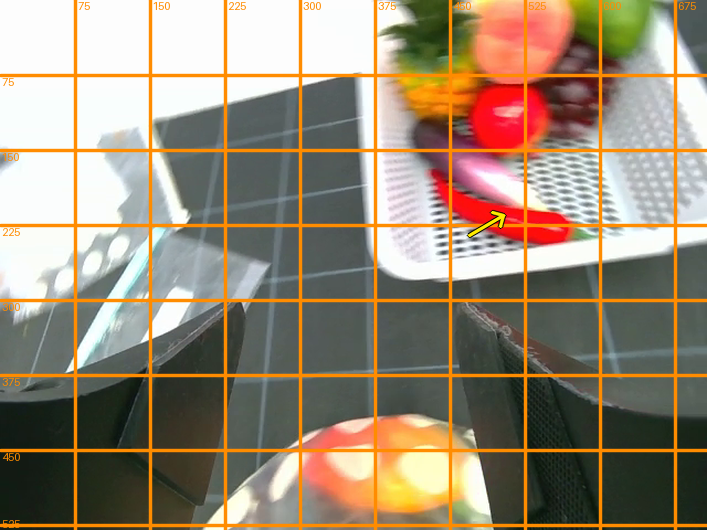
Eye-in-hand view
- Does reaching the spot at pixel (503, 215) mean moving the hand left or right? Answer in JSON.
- {"answer": "right"}
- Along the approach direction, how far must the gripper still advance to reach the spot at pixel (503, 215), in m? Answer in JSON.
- {"answer_m": 0.210}
